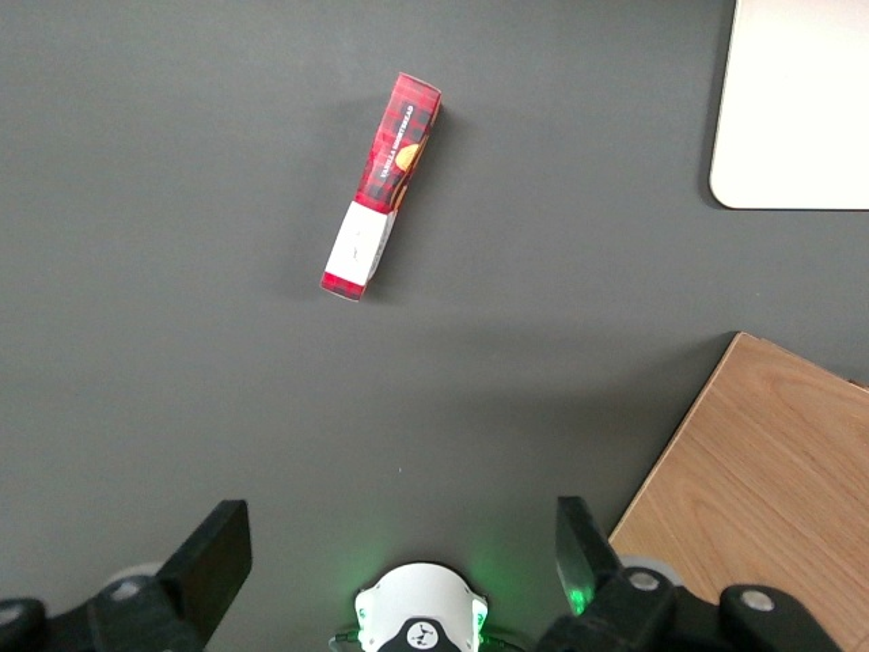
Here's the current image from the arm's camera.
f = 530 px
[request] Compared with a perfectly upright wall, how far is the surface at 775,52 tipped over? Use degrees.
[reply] 90 deg
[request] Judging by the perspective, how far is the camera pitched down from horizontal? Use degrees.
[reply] 74 deg
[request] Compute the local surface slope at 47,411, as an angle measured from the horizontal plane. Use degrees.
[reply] 0 deg
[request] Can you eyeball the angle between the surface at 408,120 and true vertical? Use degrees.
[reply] 85 deg
